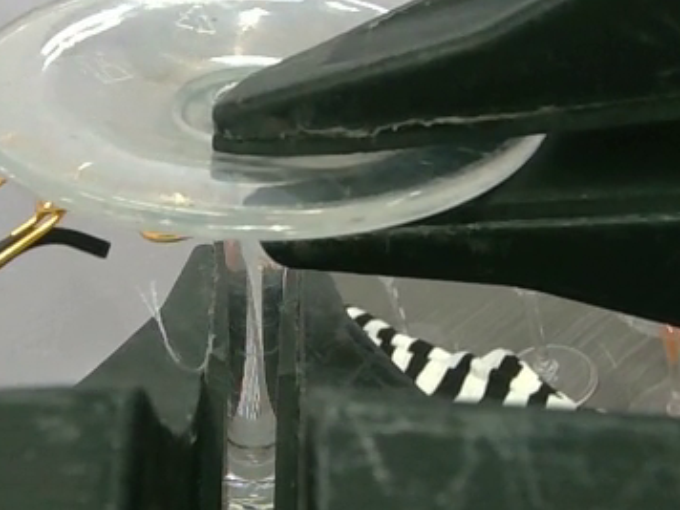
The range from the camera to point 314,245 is 8.2 centimetres.
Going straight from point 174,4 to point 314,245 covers 5.0 centimetres.
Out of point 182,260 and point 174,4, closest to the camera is point 174,4.
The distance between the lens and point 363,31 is 8.1 centimetres.
